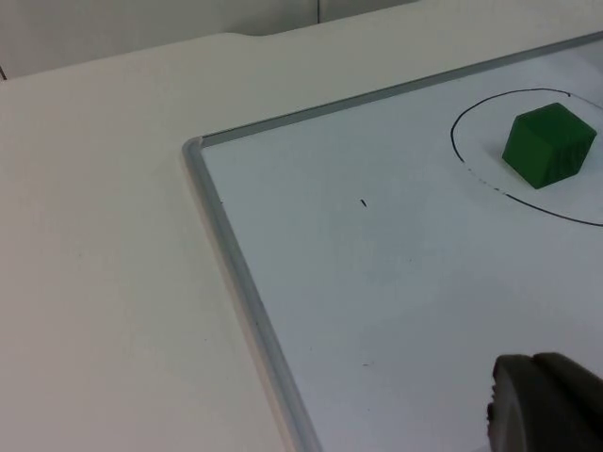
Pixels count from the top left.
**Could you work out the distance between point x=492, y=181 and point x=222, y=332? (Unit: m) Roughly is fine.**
about 0.29 meters

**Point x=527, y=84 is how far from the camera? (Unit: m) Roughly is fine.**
about 0.65 meters

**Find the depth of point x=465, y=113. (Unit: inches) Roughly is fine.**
about 24 inches

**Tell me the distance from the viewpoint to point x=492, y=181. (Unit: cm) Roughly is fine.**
about 54 centimeters

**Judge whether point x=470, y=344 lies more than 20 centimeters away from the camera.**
yes

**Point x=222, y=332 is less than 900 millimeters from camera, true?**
yes

